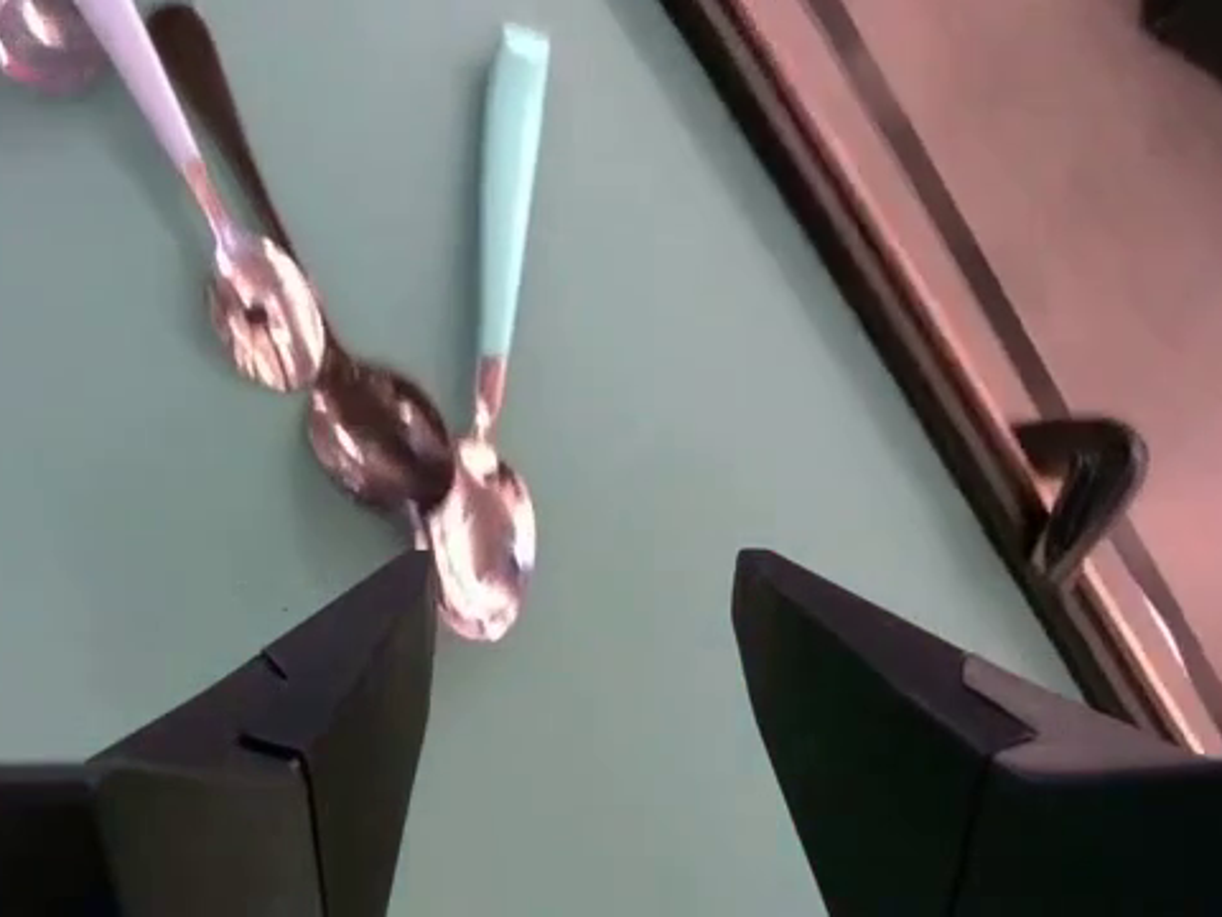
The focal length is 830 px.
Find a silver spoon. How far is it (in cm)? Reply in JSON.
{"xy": [484, 520], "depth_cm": 25.2}
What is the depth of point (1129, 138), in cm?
174.2
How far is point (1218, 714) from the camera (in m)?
1.66
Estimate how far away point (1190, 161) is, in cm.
180.3
